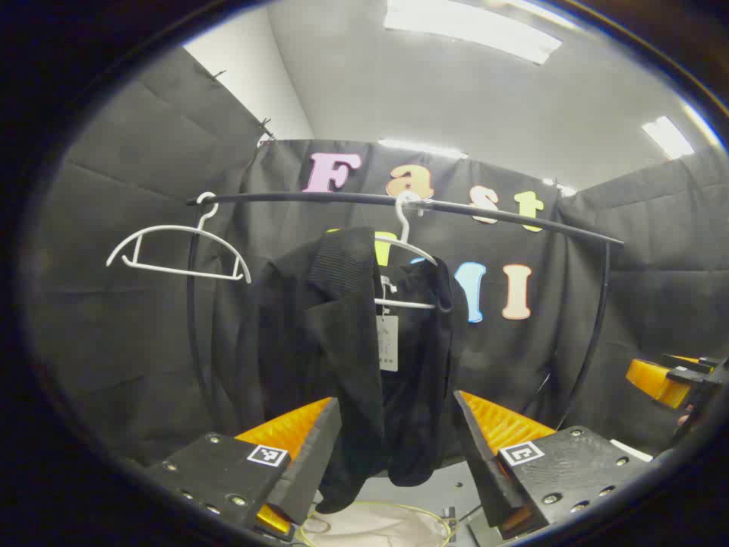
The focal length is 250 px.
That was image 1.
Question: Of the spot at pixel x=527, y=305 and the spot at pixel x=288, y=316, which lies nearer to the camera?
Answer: The spot at pixel x=288, y=316.

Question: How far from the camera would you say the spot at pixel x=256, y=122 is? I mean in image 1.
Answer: 104 cm.

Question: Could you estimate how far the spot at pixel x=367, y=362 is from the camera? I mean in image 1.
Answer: 26 cm.

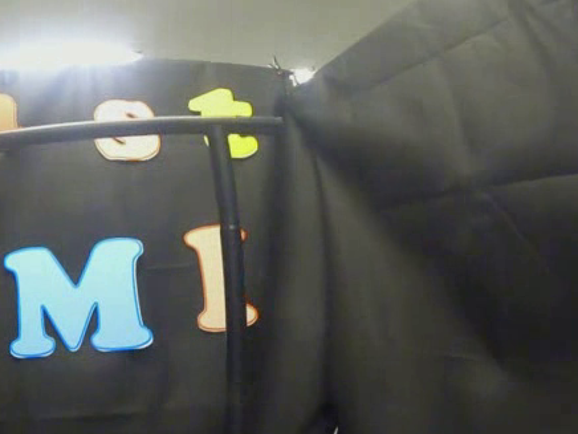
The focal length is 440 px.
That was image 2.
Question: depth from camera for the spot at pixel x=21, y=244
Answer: 84 cm.

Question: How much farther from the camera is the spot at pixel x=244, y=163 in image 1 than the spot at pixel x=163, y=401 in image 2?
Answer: 17 cm.

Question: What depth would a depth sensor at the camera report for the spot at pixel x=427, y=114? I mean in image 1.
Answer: 183 cm.

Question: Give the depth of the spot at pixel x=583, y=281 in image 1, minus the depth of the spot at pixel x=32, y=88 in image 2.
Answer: -30 cm.

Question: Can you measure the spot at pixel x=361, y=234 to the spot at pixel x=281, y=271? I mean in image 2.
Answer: 24 cm.

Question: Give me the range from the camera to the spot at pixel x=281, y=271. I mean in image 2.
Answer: 109 cm.

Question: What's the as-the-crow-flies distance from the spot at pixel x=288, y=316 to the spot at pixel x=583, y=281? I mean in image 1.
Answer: 106 cm.

